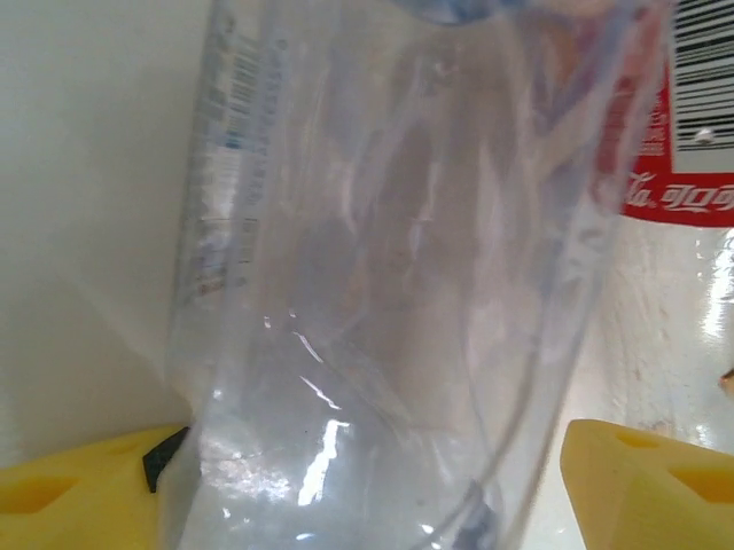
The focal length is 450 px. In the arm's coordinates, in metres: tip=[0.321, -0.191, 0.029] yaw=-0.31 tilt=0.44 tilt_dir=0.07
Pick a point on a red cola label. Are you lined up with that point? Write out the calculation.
Red cola label: at (688, 149)
Going straight down, the gripper lands at: (354, 413)
Error right in the picture: about 0.094 m
Error up in the picture: about 0.056 m
Picture right, in the arm's axes = (cos(yaw), sin(yaw)) = (cos(-0.31), sin(-0.31)) = (0.952, -0.305)
Picture up, in the arm's axes = (-sin(yaw), cos(yaw)) = (0.305, 0.952)
Move = error right * picture right + error up * picture up = 0.094 * (0.952, -0.305) + 0.056 * (0.305, 0.952) = (0.107, 0.025) m
Target = tip + move = (0.321, -0.191) + (0.107, 0.025) = (0.428, -0.166) m
Distance to move = sqrt(0.107^2 + 0.025^2) = 0.110 m
Lined up (within 0.02 m)? 0.110 >= 0.02, so no
